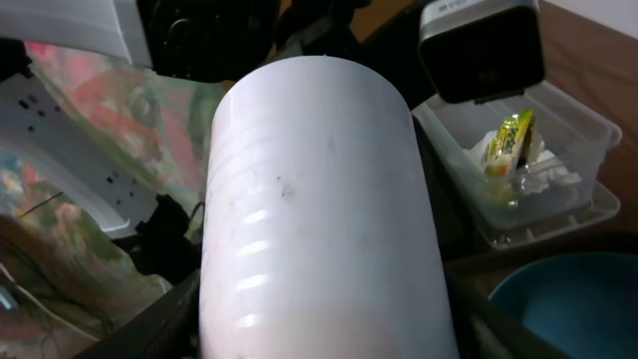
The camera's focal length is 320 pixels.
I'd like the distance from the camera to the point at x=488, y=162. Answer in mm. Roughly is fine. Tell me briefly.
Approximately 412 millimeters.

Find any tub and give the pixel.
x=588, y=131

Give me the depth of the point at x=131, y=246. Answer in mm. Roughly is fine. Tell me briefly.
That's 403 millimeters.

